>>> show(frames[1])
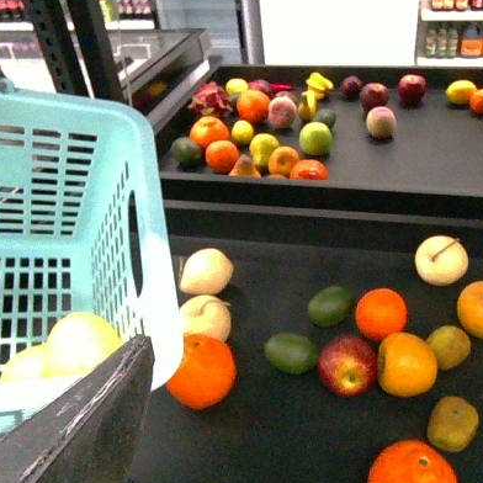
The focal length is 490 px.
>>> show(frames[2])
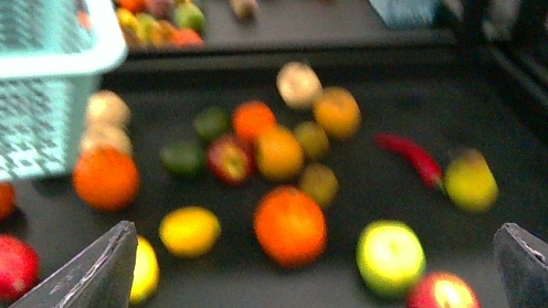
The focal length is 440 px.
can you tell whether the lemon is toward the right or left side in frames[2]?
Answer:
Left.
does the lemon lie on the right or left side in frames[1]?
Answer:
Right.
